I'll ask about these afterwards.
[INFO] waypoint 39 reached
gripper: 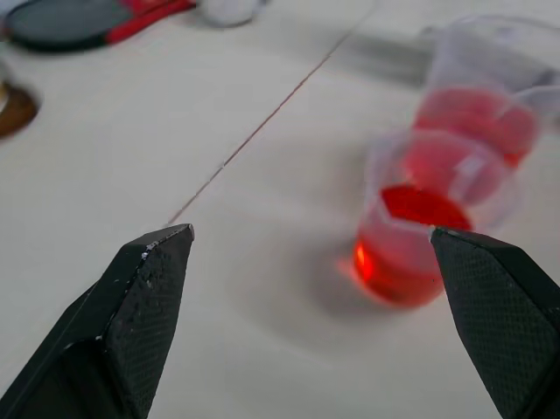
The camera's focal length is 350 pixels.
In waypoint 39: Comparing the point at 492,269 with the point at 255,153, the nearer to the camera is the point at 492,269.
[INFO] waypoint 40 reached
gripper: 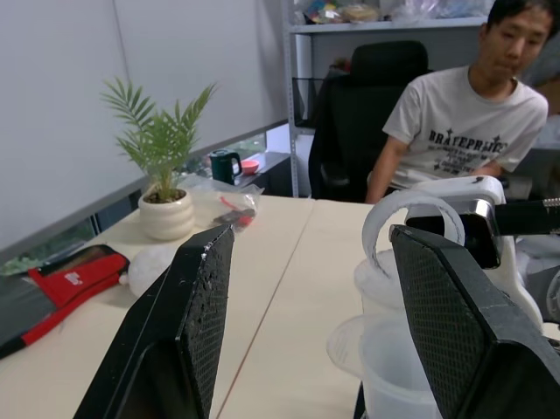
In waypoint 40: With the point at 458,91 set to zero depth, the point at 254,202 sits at -347mm.
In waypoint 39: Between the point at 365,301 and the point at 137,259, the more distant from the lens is the point at 365,301.
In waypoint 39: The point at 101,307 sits 60mm from the camera.
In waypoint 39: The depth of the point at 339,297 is 225mm.
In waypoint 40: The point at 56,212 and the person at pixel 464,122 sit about 1149mm from each other.
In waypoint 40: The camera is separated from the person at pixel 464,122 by 1079mm.
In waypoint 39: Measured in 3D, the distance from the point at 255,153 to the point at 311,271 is 125mm.
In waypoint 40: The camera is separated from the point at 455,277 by 70mm.
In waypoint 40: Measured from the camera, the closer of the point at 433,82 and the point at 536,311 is the point at 536,311.
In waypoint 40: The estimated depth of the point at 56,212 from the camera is 737mm.
